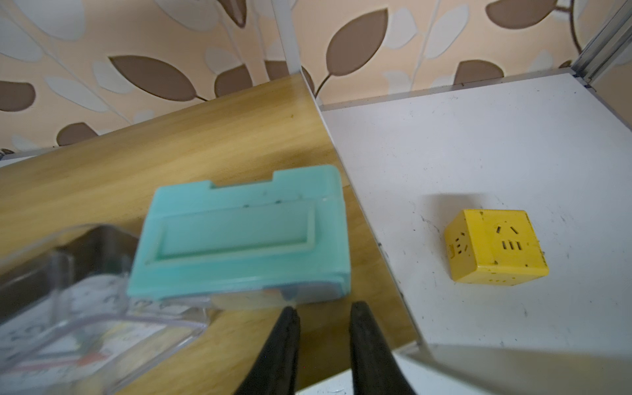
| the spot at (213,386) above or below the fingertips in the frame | below |
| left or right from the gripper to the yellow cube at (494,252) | right |
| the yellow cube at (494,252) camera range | 20.4 centimetres |
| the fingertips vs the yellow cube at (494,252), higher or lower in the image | lower |
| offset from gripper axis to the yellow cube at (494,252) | 15.8 centimetres to the right, 4.9 centimetres down |
